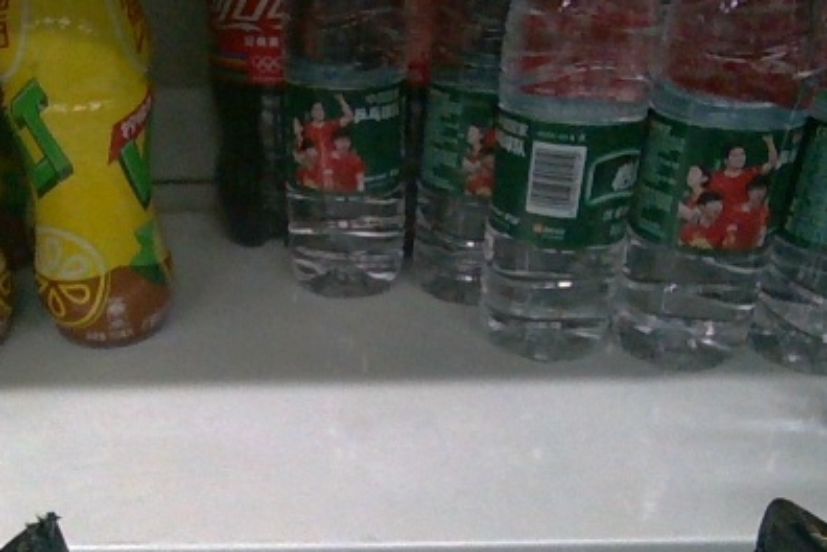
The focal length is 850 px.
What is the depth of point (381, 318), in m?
0.45
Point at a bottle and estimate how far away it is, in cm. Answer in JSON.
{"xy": [746, 21], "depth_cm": 31.9}
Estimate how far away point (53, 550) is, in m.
0.10
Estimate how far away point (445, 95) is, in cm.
40.8
